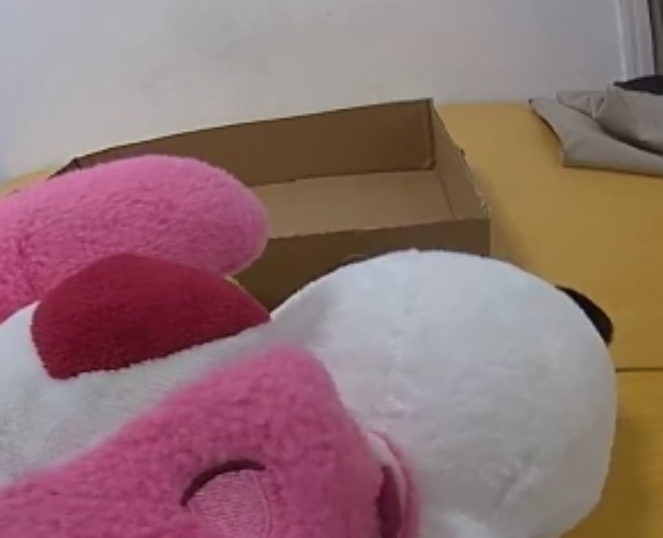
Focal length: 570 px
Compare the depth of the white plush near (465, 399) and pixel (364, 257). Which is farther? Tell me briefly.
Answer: pixel (364, 257)
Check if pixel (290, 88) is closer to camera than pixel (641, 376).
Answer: No
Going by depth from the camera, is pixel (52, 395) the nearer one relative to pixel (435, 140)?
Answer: Yes
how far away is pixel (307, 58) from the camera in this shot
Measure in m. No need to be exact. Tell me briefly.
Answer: 1.02 metres.
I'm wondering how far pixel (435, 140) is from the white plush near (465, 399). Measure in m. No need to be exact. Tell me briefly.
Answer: Straight line: 0.51 metres.
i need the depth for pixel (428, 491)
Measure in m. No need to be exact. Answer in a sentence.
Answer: The depth is 0.16 metres.
